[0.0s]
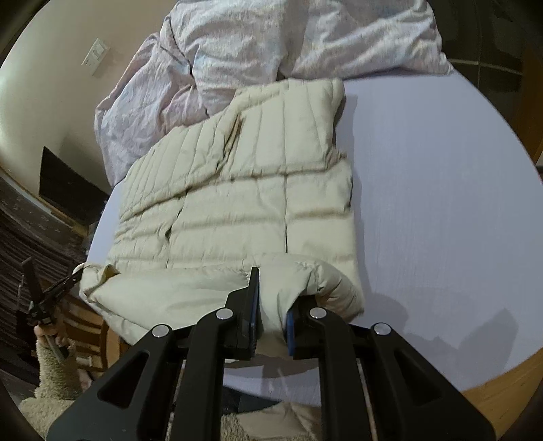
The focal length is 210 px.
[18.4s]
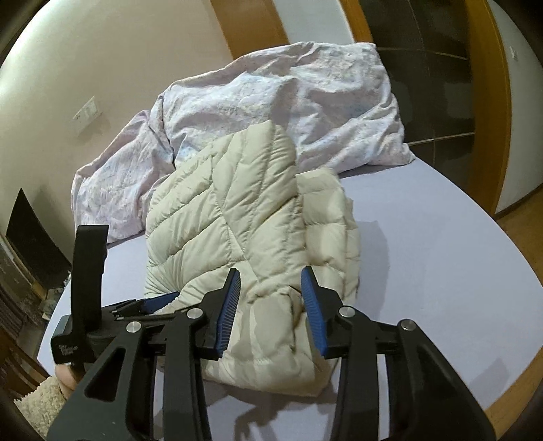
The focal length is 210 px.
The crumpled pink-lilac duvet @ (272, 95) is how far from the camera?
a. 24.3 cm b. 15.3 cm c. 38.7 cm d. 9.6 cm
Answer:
c. 38.7 cm
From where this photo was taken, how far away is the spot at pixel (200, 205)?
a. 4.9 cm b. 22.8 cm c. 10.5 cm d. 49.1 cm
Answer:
b. 22.8 cm
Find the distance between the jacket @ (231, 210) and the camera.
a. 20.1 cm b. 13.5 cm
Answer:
a. 20.1 cm
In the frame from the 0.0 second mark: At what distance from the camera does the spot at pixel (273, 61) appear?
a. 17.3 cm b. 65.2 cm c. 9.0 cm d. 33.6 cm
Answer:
d. 33.6 cm
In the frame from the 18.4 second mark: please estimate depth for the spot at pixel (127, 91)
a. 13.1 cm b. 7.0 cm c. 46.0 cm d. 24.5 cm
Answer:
c. 46.0 cm
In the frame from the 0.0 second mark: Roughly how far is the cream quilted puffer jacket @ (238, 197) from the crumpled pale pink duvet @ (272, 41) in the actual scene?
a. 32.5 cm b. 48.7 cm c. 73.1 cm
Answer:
a. 32.5 cm
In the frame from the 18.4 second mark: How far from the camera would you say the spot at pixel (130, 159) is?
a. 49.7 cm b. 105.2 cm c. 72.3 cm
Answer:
a. 49.7 cm
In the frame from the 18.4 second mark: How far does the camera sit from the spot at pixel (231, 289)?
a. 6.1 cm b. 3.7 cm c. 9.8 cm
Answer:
c. 9.8 cm
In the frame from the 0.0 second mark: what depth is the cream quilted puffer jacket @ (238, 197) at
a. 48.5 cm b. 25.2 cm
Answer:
b. 25.2 cm
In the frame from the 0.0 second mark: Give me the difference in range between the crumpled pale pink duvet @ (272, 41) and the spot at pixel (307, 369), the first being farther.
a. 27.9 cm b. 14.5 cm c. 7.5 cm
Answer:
b. 14.5 cm
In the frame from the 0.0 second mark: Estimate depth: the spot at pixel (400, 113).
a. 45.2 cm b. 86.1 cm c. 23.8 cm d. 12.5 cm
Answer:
c. 23.8 cm
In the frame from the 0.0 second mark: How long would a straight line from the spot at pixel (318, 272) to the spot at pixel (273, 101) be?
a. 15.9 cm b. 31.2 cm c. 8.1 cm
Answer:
b. 31.2 cm
